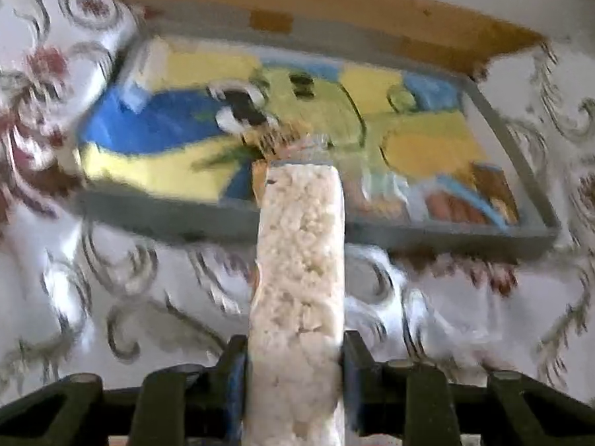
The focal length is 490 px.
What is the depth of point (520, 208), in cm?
38.6
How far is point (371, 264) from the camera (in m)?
0.311
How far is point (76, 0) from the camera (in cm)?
37.0
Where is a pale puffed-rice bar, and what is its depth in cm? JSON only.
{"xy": [296, 420], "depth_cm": 12.2}
